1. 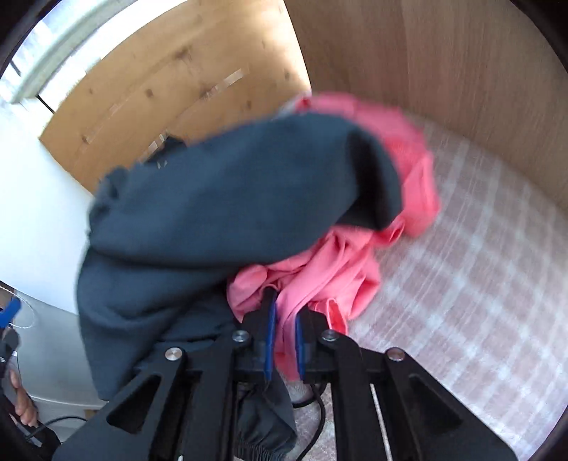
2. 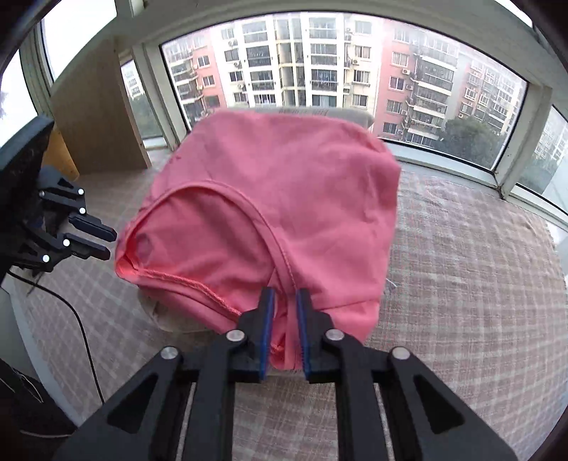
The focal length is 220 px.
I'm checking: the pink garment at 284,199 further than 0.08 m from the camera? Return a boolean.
true
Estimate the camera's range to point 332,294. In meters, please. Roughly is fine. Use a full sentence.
Measured from the camera, point 332,294 is 0.13 m away.
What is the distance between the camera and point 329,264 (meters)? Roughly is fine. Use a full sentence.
The camera is separated from point 329,264 by 0.14 m.
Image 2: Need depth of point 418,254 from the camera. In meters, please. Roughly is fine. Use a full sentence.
The range from the camera to point 418,254 is 0.31 m.
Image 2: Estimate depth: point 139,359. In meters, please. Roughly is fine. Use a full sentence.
Point 139,359 is at a depth of 0.26 m.
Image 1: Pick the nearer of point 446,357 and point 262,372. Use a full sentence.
Between point 446,357 and point 262,372, the one that comes first in depth is point 262,372.
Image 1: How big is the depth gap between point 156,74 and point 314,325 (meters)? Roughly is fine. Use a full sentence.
The extra depth of point 156,74 over point 314,325 is 0.12 m.
